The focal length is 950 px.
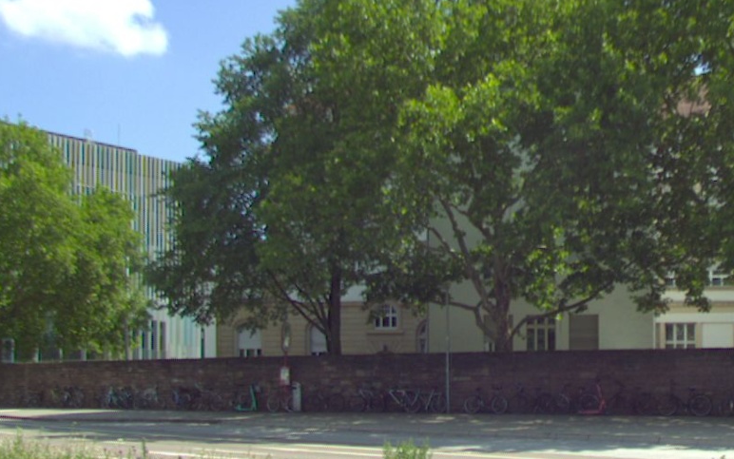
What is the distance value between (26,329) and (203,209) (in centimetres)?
2221

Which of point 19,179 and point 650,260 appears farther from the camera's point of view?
point 19,179

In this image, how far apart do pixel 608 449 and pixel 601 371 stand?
11.1m

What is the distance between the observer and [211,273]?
38.9 metres

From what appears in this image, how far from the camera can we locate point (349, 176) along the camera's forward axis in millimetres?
30921

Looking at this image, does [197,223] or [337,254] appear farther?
[337,254]

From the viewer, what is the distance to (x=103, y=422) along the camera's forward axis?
37958mm

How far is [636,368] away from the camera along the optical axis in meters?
30.8

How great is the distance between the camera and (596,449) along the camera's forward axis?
68.3 feet

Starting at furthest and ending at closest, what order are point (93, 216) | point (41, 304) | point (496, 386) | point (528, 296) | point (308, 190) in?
point (41, 304) > point (93, 216) > point (528, 296) > point (496, 386) > point (308, 190)

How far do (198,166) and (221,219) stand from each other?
4.03 metres

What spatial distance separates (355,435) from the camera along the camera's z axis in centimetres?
2845

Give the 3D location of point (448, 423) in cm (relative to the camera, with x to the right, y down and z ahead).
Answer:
(264, 606, 3001)

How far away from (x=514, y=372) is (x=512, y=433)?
852 cm

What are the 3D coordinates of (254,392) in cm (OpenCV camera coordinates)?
(-461, 655, 3952)

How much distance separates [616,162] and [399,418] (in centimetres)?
1321

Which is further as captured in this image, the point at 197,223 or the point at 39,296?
the point at 39,296

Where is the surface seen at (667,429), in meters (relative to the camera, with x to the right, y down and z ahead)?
(8.13, 5.20, 24.54)

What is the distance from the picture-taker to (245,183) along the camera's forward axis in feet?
123

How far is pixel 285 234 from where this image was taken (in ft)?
105

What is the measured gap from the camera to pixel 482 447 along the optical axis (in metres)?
22.7

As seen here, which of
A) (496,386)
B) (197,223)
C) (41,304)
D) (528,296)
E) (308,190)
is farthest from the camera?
(41,304)

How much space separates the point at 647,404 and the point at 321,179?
13.1 metres
